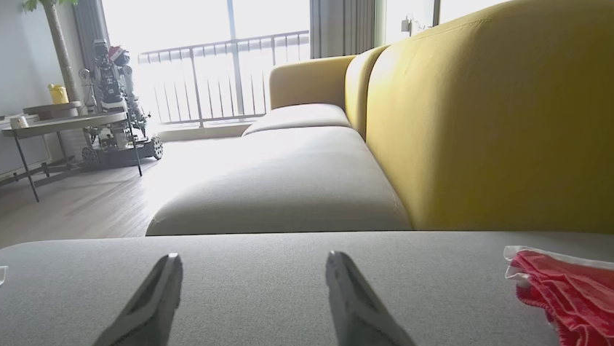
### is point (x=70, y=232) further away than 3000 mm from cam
No.

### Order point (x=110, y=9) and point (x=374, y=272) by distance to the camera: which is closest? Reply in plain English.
That's point (x=374, y=272).

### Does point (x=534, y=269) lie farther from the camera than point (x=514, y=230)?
No.

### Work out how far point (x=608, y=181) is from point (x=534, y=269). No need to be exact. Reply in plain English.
I get 343 mm.

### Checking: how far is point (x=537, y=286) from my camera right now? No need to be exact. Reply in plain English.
I'd say 325 mm.

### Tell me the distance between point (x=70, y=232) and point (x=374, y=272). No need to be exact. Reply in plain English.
roughly 1568 mm

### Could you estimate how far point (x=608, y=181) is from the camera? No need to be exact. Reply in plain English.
It's about 574 mm away.

